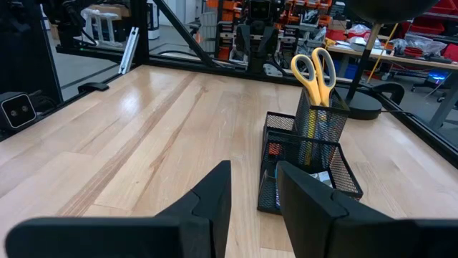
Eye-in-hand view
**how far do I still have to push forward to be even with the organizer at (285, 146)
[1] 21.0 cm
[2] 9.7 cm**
1

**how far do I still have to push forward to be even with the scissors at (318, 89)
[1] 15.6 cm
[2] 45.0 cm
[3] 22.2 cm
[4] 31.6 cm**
3

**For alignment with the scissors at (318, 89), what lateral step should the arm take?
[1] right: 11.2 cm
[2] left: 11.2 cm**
1

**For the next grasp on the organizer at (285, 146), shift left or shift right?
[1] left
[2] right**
2

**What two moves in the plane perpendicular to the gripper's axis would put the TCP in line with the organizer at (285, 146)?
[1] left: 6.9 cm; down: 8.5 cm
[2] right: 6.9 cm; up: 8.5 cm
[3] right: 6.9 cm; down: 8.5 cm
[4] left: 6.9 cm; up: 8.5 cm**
3

